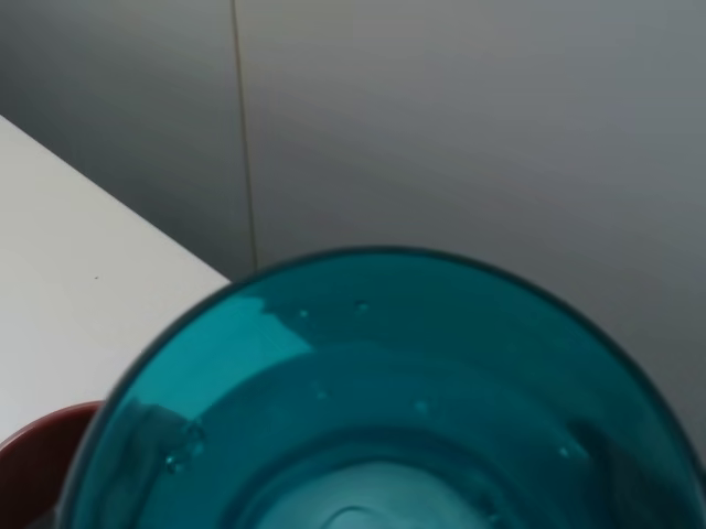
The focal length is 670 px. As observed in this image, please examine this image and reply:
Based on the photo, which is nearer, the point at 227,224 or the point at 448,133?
the point at 448,133

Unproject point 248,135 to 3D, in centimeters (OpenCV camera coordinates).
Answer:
(-7.6, -9.4, 48.1)

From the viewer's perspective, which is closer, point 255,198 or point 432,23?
point 432,23

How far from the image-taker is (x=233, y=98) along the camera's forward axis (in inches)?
18.19

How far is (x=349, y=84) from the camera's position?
40.0 centimetres

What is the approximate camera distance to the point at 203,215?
0.566 metres

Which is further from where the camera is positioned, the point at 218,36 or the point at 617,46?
the point at 218,36

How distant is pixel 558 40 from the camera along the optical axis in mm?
310

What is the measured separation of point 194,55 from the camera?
0.465m

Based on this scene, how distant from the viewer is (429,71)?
36.1 cm

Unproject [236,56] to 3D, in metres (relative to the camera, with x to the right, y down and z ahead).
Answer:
(-0.077, -0.137, 0.441)

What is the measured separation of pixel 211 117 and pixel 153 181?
0.129 meters

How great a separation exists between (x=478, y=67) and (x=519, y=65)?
0.074ft

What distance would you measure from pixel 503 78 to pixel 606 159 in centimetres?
6.4

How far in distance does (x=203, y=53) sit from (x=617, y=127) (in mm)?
278

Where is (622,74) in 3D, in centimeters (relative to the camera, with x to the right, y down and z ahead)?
(11.8, -8.5, 29.9)

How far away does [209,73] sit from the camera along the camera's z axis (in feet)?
1.524

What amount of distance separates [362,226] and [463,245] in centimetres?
7.8

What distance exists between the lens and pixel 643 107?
30.1 cm

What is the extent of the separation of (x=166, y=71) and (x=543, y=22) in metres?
0.291

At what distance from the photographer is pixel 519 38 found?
0.321 meters
